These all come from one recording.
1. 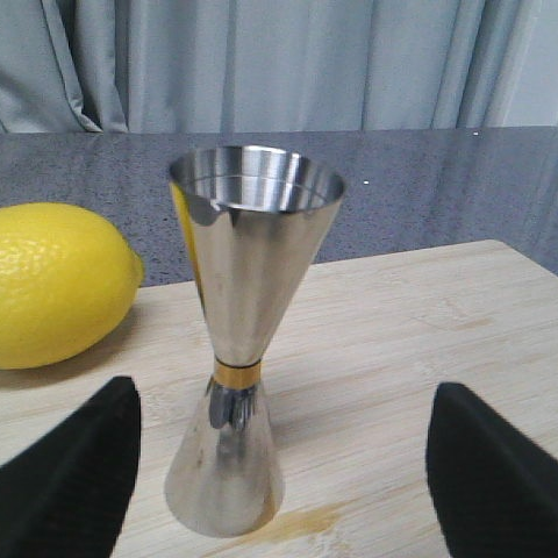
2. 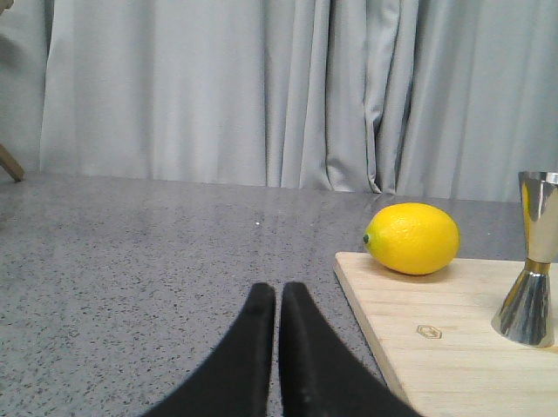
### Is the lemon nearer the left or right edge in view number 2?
right

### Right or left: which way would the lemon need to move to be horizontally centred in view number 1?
right

